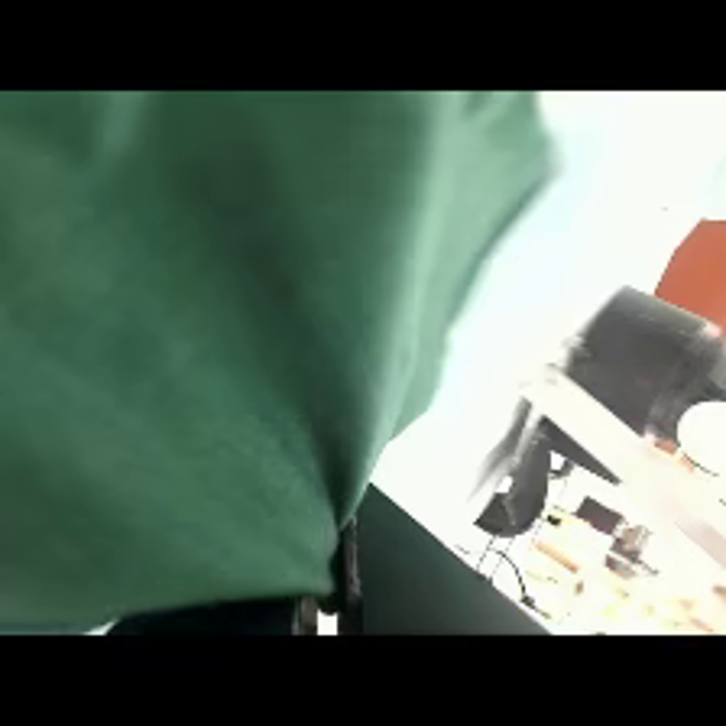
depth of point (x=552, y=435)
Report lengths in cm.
61 cm
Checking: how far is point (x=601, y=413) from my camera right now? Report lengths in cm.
54 cm
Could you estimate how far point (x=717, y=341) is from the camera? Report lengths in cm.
54 cm
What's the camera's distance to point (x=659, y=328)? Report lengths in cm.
54 cm
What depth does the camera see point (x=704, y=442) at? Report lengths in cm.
53 cm
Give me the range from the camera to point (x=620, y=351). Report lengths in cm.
55 cm
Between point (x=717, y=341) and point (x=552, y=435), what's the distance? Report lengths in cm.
14 cm
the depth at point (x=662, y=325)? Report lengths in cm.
54 cm
